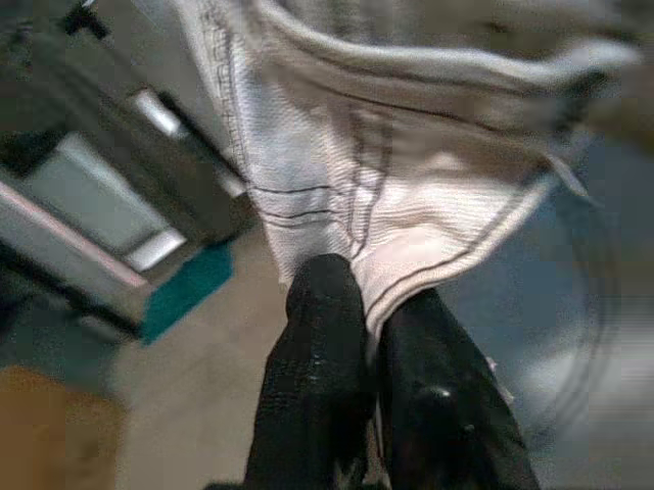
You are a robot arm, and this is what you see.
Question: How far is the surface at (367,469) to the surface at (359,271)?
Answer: Roughly 3.5 cm

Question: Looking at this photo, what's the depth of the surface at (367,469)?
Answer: Roughly 7.2 cm

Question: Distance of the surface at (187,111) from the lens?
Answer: Roughly 84.6 cm

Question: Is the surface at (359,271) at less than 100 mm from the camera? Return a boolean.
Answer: True

